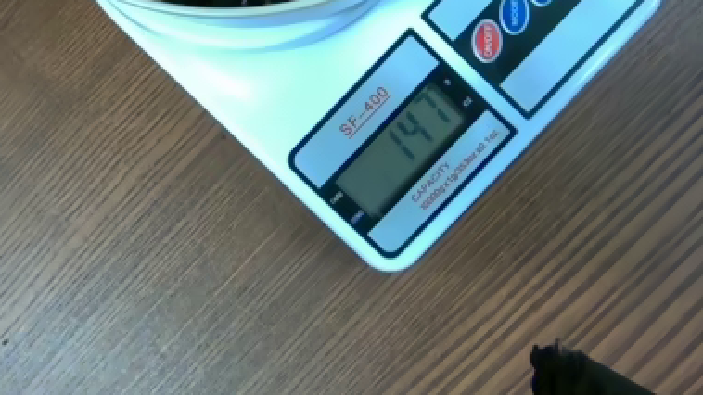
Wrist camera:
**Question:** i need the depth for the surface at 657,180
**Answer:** approximately 9.9 inches

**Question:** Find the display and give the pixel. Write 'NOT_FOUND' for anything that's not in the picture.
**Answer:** 416,147

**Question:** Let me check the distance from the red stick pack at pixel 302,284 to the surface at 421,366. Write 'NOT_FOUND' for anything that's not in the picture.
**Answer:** NOT_FOUND

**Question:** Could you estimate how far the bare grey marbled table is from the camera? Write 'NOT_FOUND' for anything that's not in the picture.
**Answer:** NOT_FOUND

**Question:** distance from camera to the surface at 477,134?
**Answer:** approximately 9.1 inches

